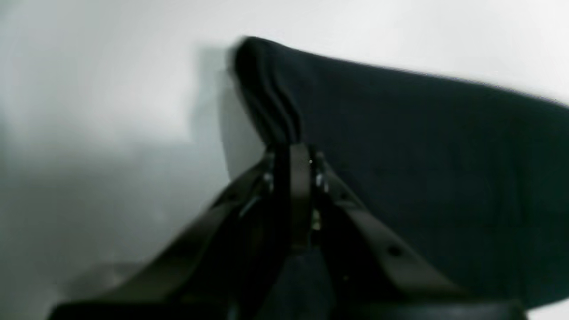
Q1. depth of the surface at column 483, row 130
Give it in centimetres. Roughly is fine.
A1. 18 cm from the camera.

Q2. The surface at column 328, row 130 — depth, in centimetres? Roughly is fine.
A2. I'd say 16 cm.

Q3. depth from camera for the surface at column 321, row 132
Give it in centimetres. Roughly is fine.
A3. Approximately 16 cm.

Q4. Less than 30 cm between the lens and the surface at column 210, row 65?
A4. yep

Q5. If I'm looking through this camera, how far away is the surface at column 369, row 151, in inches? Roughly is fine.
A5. Somewhere near 7 in.

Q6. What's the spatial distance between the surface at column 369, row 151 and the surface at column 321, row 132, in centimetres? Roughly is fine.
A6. That's roughly 4 cm.

